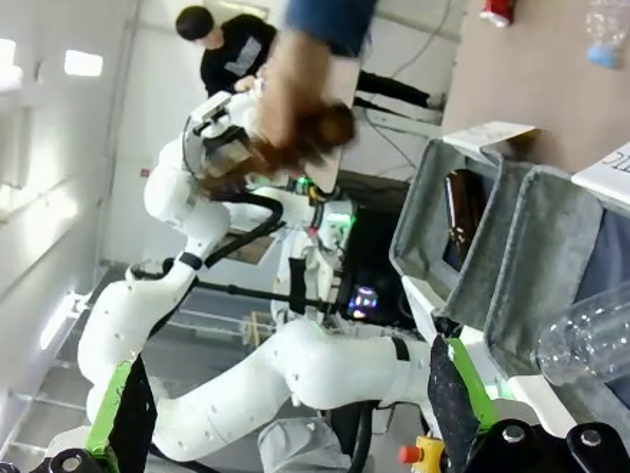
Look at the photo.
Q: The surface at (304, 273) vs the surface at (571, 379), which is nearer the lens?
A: The surface at (571, 379) is closer.
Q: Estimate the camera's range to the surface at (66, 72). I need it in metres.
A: 3.53 metres, roughly.
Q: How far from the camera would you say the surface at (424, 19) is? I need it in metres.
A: That's 2.88 metres.
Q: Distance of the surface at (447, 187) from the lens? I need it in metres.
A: Depth: 0.82 metres.
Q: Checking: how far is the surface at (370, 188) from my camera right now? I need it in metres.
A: It's 2.41 metres away.
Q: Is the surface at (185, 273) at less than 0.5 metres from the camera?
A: no
